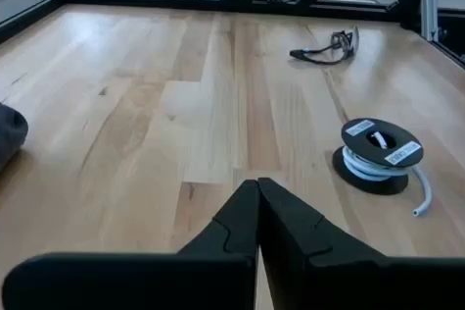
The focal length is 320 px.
Operator: can u tell if the black disc located at <387, 187> is left or right of gripper
Robot: right
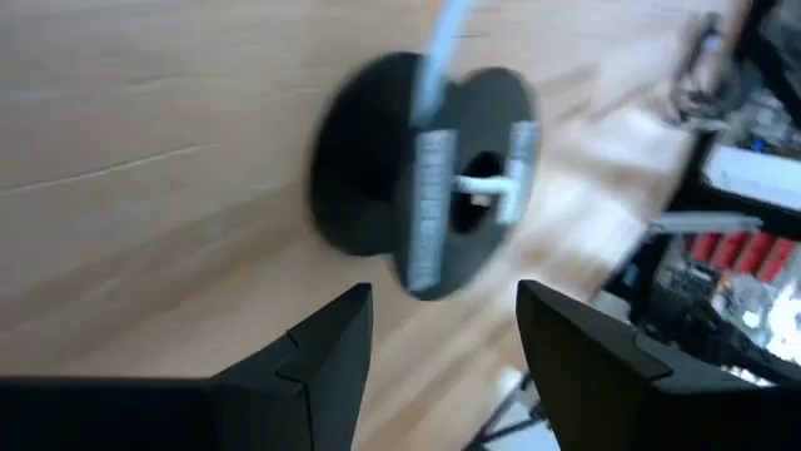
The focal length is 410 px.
Operator: can u tell if the black disc located at <471, 236> is left or right of gripper
Robot: right
